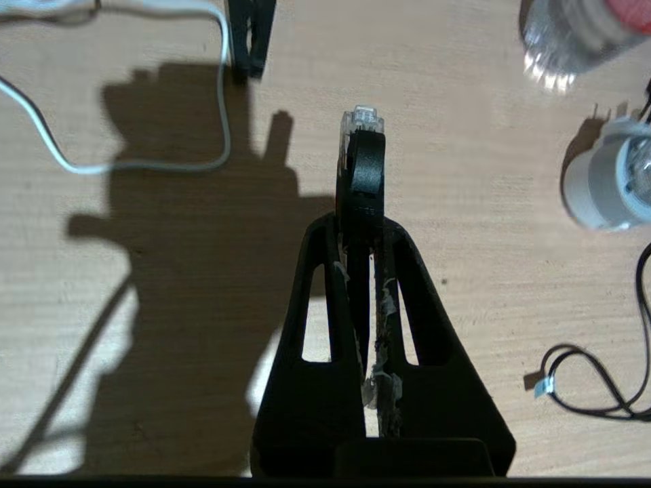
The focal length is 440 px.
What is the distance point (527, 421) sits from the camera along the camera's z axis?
296 millimetres

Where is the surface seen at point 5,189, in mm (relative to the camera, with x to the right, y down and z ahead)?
(-171, -29, 228)

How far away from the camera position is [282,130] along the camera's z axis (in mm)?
274

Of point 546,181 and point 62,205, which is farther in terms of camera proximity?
point 546,181

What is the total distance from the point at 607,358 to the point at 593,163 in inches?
5.56

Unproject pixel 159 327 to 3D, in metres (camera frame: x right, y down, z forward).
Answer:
(-0.093, 0.047, 0.241)

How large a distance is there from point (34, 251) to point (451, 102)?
275 millimetres

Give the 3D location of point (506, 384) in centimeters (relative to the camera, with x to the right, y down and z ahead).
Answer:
(12.2, 9.5, 29.5)

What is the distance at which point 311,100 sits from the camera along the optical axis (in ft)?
0.922

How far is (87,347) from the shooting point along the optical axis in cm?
23.0

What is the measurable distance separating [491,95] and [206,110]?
20.0cm

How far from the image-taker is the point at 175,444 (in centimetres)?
23.6

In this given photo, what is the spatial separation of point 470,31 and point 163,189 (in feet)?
0.797

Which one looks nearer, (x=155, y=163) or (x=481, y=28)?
(x=155, y=163)

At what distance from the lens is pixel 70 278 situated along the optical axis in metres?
0.232

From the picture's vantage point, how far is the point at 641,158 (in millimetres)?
275

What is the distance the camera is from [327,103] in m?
0.284

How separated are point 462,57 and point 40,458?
358 millimetres

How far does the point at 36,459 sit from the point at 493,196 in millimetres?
315

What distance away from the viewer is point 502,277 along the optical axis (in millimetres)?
303
